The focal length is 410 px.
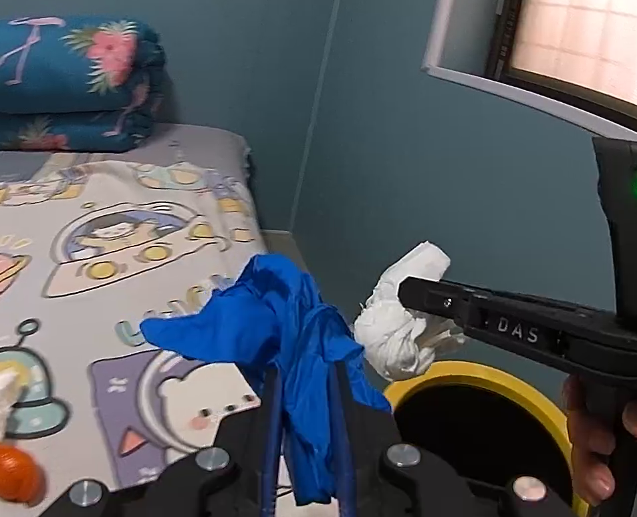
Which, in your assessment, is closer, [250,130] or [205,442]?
[205,442]

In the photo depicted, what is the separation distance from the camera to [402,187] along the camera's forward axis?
991 millimetres

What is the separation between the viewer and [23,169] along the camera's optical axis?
2.992ft

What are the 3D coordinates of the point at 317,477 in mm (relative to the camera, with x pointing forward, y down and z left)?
(107, 63, 0)

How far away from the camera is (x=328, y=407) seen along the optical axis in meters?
0.12

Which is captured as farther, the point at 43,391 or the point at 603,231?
the point at 603,231

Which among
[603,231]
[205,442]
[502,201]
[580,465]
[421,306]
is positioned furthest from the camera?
[502,201]

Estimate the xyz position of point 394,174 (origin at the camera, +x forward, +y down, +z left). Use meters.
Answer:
(1.034, -0.217, -0.197)

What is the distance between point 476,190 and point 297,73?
44.32 inches

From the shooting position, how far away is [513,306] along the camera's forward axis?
0.526 feet

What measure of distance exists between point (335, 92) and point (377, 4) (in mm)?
408

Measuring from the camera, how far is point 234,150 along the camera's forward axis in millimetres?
1369

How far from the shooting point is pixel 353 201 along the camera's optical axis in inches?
49.83

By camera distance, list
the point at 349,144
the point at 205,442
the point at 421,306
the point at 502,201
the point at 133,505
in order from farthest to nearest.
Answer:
the point at 349,144, the point at 502,201, the point at 205,442, the point at 421,306, the point at 133,505

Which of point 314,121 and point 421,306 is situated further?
point 314,121

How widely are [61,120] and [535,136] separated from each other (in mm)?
1215

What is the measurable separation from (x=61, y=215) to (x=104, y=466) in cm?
52.8

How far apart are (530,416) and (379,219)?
0.74 meters

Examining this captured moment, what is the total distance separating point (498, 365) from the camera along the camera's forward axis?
2.093 feet

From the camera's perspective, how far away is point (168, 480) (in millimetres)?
65

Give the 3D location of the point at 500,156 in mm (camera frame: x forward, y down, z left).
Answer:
(661, -182, -321)

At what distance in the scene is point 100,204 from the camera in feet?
2.31

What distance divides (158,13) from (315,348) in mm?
1641
